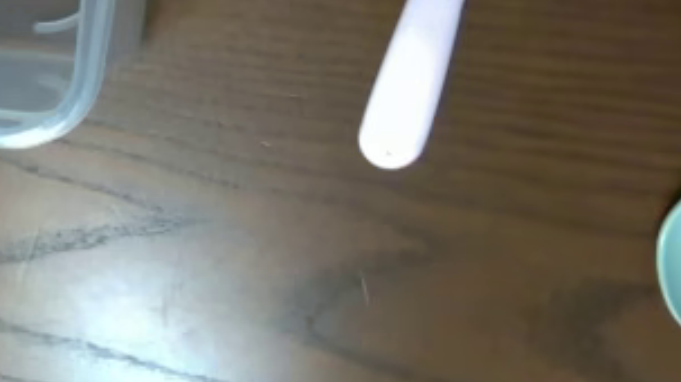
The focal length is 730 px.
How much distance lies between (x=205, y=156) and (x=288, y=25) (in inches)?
2.05

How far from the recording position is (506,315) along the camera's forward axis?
0.272 metres

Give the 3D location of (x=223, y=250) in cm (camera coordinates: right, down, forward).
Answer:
(-4.3, 2.2, 26.1)

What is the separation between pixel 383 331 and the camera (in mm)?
272

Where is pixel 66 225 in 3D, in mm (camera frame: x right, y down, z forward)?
(-101, 13, 256)

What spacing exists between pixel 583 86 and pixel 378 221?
7.8 centimetres

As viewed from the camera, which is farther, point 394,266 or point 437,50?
point 394,266

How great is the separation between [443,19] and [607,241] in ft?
0.313

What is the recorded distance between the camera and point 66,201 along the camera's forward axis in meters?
0.253

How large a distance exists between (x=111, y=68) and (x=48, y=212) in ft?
0.191

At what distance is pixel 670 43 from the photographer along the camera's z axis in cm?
25.1

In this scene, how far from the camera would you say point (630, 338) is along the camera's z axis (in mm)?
276

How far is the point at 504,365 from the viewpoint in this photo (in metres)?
0.277

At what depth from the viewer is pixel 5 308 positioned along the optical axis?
0.862 ft

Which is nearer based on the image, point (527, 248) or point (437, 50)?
point (437, 50)

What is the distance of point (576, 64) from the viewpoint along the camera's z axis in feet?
0.824

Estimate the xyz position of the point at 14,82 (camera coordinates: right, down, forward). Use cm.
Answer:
(-11.3, -3.8, 24.0)

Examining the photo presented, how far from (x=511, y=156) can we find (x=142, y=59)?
0.420 feet

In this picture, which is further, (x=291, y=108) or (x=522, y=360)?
(x=522, y=360)

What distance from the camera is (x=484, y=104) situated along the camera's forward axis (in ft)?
0.830

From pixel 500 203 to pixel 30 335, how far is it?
0.181 m
